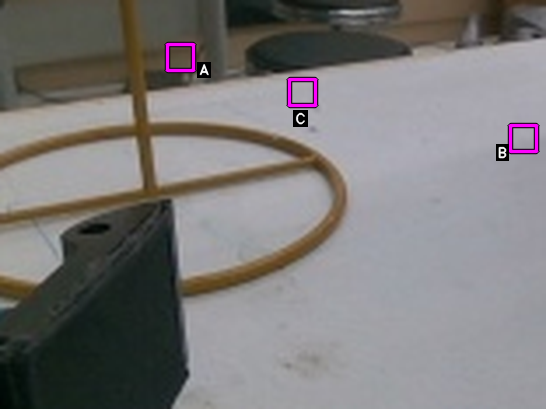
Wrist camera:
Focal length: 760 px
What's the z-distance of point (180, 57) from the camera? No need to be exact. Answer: 276 centimetres
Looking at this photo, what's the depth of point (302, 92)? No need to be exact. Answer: 45 centimetres
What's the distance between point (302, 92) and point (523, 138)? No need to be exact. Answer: 14 centimetres
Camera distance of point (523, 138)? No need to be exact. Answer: 38 centimetres
